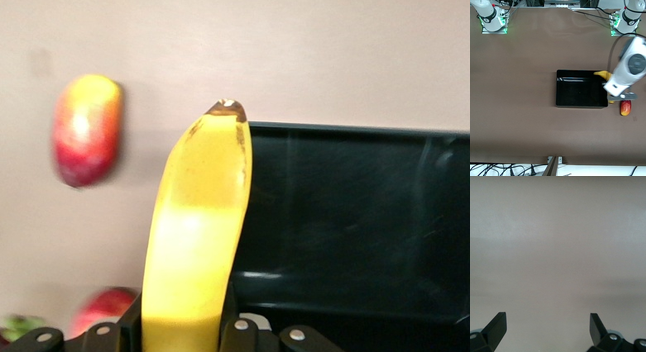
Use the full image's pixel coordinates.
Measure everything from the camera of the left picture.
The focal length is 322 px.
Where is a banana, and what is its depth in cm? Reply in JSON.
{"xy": [193, 252], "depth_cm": 12.1}
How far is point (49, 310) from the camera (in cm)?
42.8
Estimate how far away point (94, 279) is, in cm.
41.1
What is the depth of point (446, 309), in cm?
38.2
